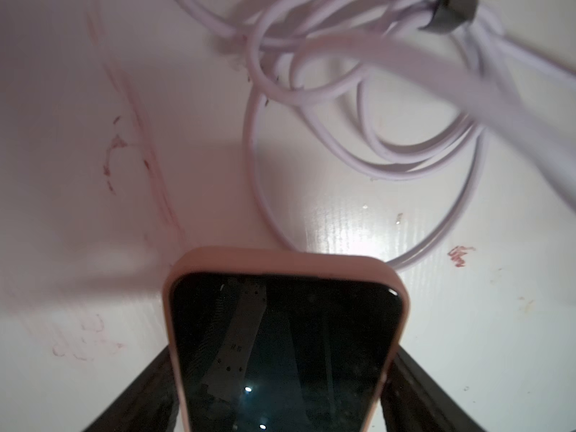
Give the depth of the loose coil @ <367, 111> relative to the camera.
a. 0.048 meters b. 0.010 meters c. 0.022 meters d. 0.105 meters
d
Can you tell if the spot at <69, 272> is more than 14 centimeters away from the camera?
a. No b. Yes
a
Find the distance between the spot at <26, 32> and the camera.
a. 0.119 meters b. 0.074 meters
b
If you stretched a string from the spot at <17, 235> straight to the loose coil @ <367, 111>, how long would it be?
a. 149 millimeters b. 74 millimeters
a
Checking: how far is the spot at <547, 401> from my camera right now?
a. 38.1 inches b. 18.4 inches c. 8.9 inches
c
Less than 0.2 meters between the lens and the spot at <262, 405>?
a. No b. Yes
b
